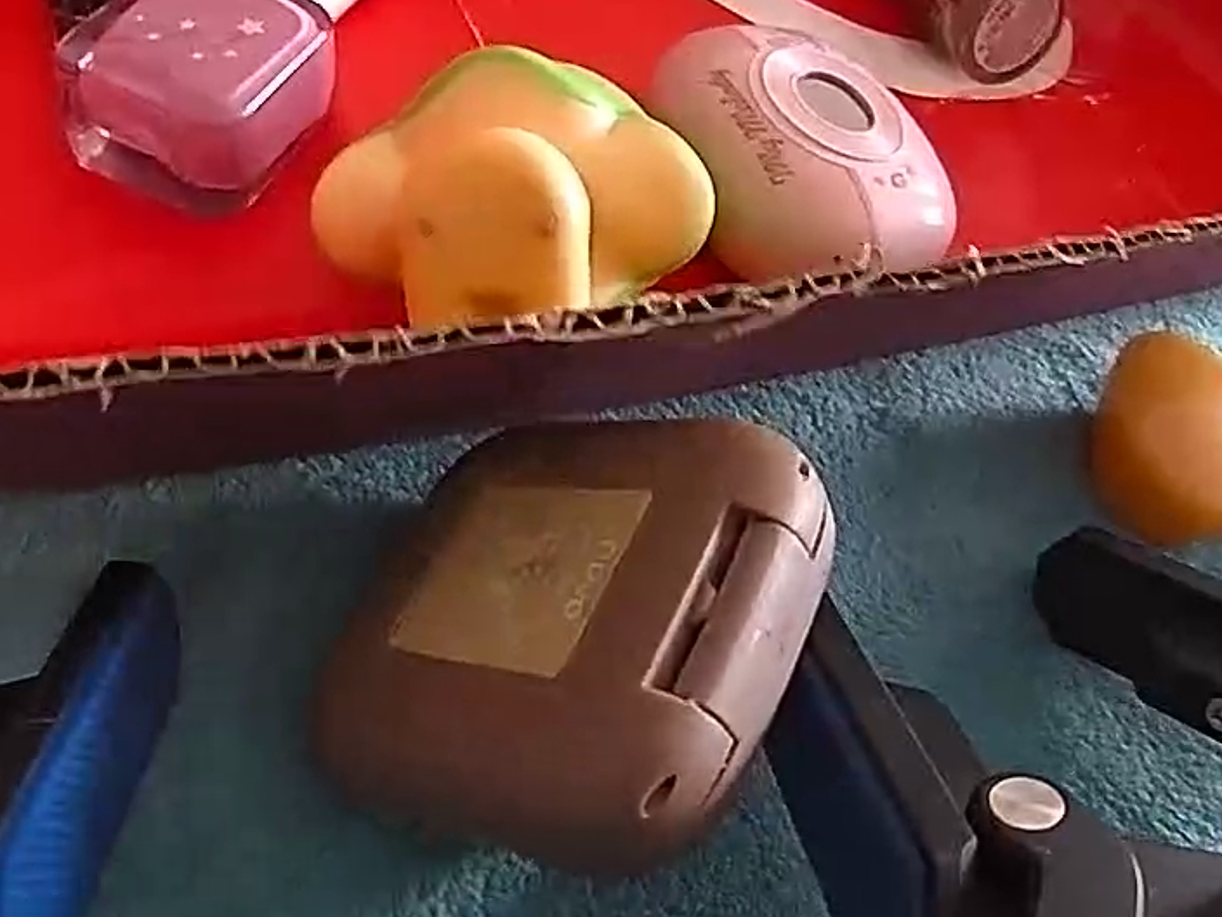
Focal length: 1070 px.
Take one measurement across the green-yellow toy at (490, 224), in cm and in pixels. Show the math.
Actual size ~ 3.6 cm
Edge pixels: (404, 295), (636, 106)
Size in the image = sqrt((636 - 404)**2 + (295 - 106)**2) = 299 px
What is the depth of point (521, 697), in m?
0.09
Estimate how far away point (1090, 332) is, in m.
0.17
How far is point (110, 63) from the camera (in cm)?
14.7
